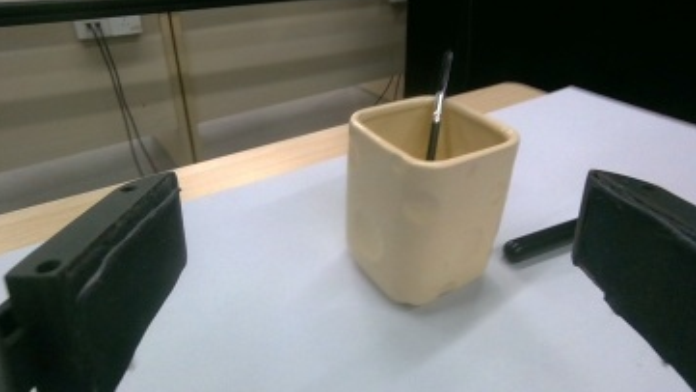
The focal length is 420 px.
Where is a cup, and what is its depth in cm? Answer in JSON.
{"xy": [425, 203], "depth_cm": 21.9}
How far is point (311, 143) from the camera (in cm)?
50.5
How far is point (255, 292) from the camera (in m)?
0.276
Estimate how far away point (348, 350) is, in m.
0.240
